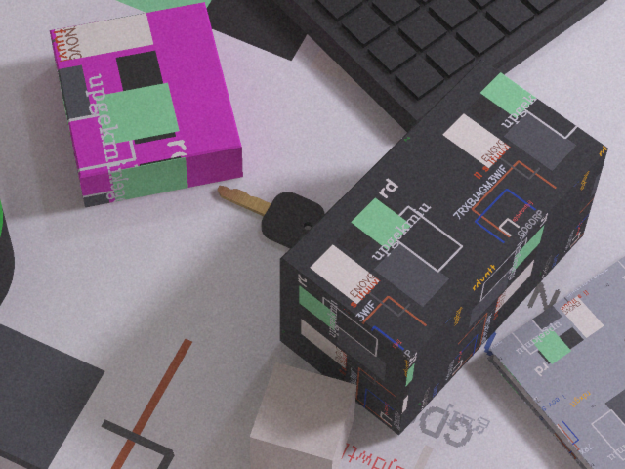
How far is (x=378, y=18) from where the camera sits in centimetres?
86.6

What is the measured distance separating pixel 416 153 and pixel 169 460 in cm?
16.4

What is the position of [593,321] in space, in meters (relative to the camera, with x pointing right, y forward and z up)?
(0.121, 0.797, -0.038)

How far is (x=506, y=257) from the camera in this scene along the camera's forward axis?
739 mm

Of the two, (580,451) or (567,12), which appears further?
(567,12)

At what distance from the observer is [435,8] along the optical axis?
0.869 meters

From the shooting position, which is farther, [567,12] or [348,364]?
[567,12]

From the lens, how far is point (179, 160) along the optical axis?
32.15 inches

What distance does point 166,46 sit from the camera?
33.22 inches

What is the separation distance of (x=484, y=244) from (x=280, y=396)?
0.337 feet

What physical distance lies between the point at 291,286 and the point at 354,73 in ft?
0.496

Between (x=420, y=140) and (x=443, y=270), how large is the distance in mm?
61

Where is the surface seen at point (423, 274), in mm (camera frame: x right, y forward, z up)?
(44, 733, -16)

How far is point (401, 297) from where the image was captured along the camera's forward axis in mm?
728

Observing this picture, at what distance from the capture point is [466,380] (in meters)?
0.794

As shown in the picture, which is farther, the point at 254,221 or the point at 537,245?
the point at 254,221

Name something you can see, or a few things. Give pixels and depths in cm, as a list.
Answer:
- block (302,421): 74.6 cm
- key (278,213): 82.9 cm

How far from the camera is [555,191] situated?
753mm
